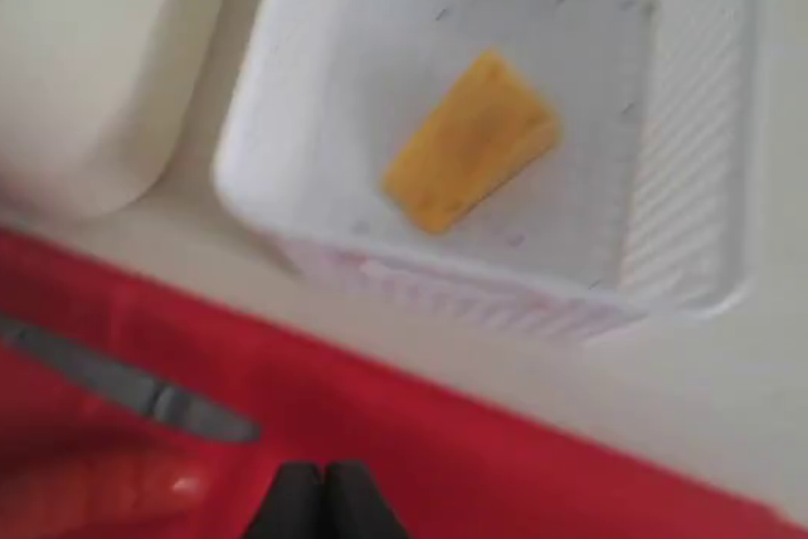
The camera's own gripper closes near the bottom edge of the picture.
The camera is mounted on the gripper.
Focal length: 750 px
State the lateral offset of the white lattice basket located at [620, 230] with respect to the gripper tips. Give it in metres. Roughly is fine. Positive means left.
-0.12
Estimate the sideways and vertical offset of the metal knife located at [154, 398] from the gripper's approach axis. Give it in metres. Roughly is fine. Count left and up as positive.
(+0.06, -0.06)
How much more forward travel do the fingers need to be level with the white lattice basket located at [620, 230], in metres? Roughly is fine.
0.18
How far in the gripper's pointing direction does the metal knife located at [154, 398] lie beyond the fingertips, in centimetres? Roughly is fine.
15
